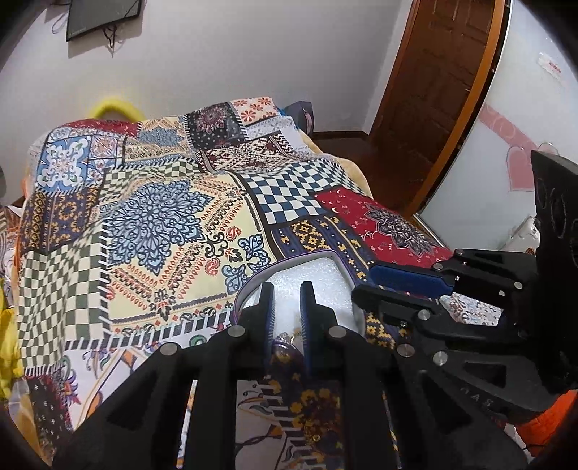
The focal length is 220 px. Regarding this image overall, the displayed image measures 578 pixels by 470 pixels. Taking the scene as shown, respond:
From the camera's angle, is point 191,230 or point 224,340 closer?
point 224,340

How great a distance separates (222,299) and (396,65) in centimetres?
213.6

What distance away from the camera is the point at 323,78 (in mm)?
1321

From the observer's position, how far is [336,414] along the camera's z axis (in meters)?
0.126

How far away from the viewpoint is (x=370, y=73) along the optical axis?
1452 mm

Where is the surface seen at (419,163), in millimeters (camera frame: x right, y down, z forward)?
(1058, -567, 1528)

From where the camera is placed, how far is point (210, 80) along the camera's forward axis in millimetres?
975

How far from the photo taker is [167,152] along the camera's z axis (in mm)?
388

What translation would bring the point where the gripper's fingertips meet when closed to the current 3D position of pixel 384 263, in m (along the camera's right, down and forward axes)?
(0.064, -0.014, 0.009)

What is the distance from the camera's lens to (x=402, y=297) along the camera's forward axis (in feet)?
0.358

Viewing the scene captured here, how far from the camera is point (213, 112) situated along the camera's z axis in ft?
1.756

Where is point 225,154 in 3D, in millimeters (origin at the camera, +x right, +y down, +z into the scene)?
(-149, -183, 479)

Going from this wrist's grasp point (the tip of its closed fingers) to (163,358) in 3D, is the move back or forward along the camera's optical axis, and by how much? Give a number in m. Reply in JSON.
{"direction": "back", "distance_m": 0.071}

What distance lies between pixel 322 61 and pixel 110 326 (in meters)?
1.709

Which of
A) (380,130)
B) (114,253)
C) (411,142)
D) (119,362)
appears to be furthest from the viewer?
(380,130)

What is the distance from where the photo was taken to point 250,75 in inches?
42.10

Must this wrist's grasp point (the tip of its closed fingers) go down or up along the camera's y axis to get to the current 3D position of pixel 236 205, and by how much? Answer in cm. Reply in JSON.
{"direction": "up", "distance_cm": 6.5}

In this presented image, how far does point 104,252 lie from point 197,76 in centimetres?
118.8

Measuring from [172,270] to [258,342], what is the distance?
0.141m

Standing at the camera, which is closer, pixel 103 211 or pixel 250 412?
pixel 250 412

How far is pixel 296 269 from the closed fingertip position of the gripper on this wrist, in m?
0.056

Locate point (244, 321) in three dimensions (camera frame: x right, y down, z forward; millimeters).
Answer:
(-19, 38, 89)

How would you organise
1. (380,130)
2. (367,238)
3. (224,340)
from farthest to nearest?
(380,130) → (367,238) → (224,340)

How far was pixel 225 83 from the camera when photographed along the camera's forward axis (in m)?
1.037

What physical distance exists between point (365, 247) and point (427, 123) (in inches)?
68.06

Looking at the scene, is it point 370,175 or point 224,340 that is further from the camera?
point 370,175

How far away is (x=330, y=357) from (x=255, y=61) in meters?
1.427
